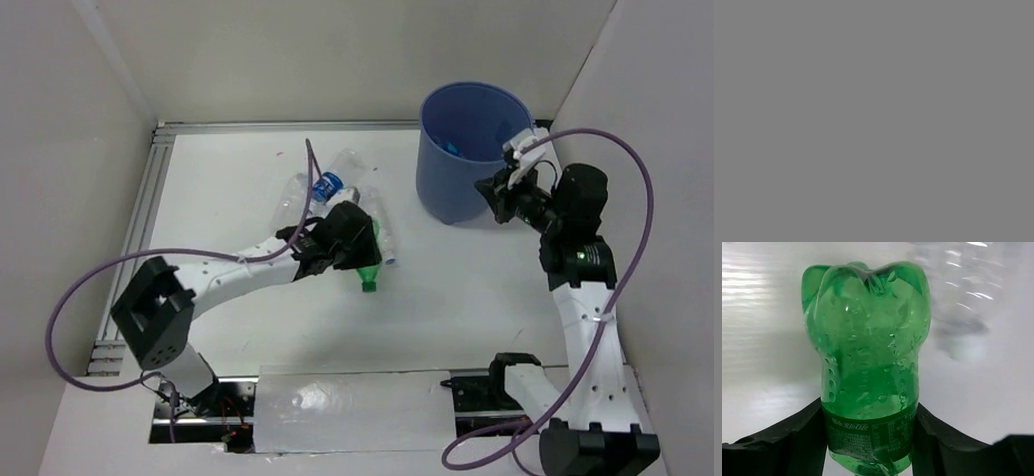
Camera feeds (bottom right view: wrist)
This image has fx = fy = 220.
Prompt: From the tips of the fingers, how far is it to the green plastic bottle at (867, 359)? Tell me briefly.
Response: Measured at the fingertips, my distance to the green plastic bottle at (867, 359) is 5.9 centimeters.

